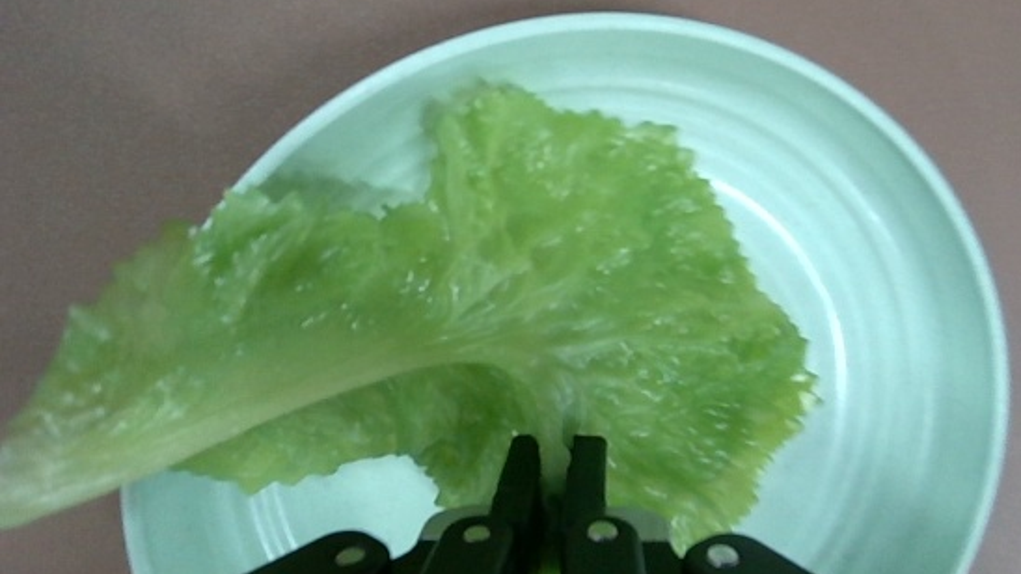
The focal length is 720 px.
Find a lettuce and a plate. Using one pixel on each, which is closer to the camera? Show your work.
Lettuce: at (565, 289), depth ≈ 15.5 cm
Plate: at (854, 233), depth ≈ 17.8 cm
Compare the depths: 15.5 < 17.8
Answer: lettuce
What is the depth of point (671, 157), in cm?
16.4
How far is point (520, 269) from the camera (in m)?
0.153
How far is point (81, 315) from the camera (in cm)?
13.3
